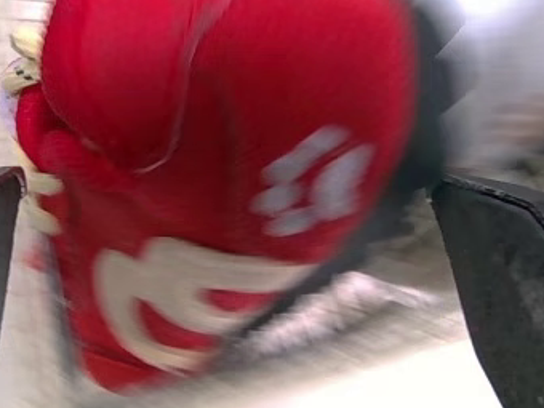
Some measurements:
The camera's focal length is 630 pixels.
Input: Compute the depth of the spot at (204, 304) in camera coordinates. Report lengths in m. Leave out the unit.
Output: 0.104
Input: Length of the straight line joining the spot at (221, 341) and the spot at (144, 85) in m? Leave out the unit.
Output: 0.056
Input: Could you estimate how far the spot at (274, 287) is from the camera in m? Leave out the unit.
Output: 0.099
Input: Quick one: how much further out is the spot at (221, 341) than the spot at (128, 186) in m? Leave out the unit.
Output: 0.026
